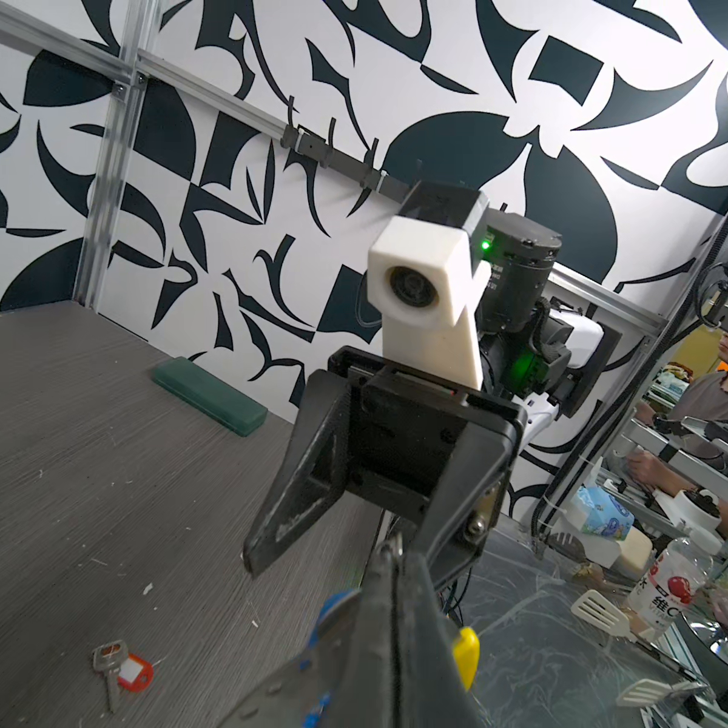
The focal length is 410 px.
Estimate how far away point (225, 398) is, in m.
0.704
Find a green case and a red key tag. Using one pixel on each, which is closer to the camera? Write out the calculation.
Green case: at (178, 375), depth ~ 70.1 cm
Red key tag: at (137, 668), depth ~ 35.8 cm
Comparison: 35.8 < 70.1
Closer: red key tag
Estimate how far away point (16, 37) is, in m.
0.565
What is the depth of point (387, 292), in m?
0.160
